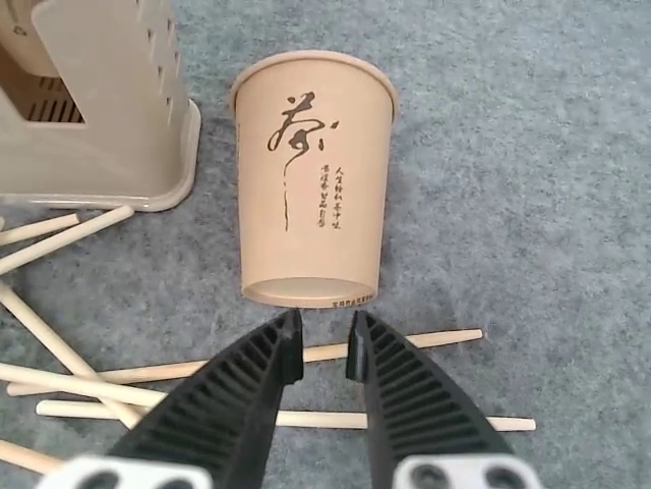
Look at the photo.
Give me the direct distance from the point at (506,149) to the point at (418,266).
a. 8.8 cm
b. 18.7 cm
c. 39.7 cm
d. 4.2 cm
a
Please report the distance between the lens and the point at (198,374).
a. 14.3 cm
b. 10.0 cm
b
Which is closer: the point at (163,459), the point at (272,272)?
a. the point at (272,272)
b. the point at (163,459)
b
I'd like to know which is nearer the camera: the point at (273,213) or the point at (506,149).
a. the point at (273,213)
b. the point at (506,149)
a
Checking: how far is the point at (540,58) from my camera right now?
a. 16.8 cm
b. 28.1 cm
b
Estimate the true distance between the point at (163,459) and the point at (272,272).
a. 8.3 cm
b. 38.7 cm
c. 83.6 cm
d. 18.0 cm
a
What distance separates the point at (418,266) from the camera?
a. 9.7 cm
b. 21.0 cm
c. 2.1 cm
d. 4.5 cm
b
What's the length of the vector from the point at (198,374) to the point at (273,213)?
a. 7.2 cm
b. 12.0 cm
a
